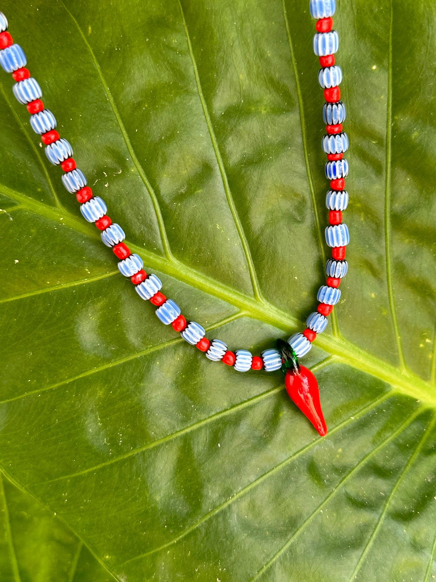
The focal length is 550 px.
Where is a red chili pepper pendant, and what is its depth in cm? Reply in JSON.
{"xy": [306, 397], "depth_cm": 14.7}
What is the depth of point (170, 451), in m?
0.148
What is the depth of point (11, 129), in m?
0.139
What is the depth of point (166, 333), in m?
0.150
